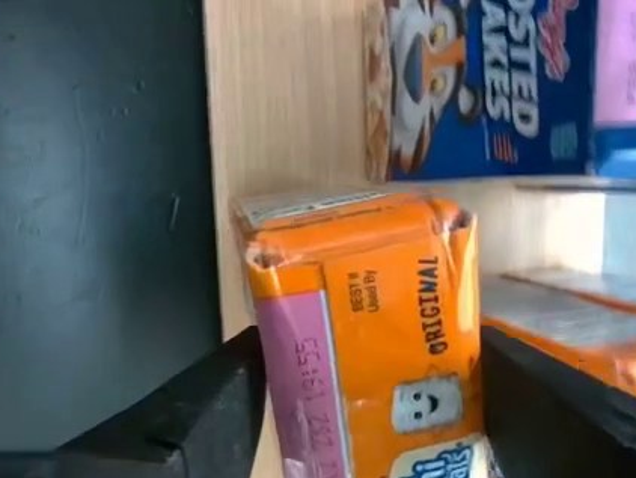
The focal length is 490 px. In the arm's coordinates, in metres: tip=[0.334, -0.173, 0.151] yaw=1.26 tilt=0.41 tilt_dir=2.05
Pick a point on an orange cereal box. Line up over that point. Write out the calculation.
Orange cereal box: pixel (374, 362)
Where the gripper would land: (382, 352)
Gap right in the picture ≈ -0.009 m
Gap up in the picture ≈ 0.003 m
Picture right, in the arm's axes = (cos(yaw), sin(yaw)) = (cos(1.26), sin(1.26)) = (0.306, 0.952)
Picture up, in the arm's axes = (-sin(yaw), cos(yaw)) = (-0.952, 0.306)
Move = gap right × picture right + gap up × picture up = -0.009 × (0.306, 0.952) + 0.003 × (-0.952, 0.306) = (-0.006, -0.008) m
Target = tip + move = (0.334, -0.173) + (-0.006, -0.008) = (0.328, -0.181) m
Distance to move = √((-0.006)² + (-0.008)²) = 0.010 m
Lined up before the move (within 0.02 m)? 0.010 < 0.02, so yes
